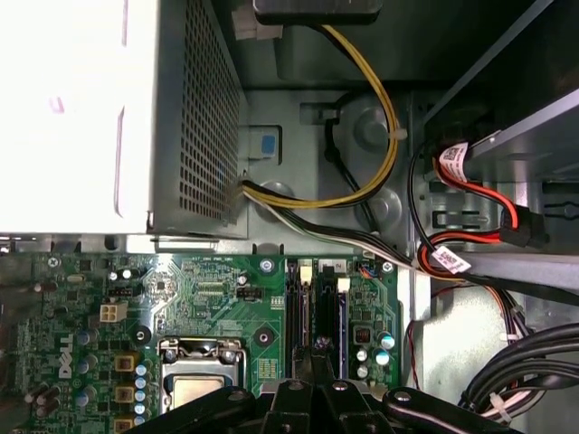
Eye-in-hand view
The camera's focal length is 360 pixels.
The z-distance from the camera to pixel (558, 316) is 17 centimetres.
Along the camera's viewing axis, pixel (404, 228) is 23 centimetres out.
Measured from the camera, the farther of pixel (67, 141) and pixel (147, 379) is pixel (147, 379).
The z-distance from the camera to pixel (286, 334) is 21 centimetres.
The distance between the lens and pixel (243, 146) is 21 centimetres.
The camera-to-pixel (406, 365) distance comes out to 22 centimetres.
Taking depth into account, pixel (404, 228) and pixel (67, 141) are 19 centimetres apart.
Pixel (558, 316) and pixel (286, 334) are 14 centimetres apart.
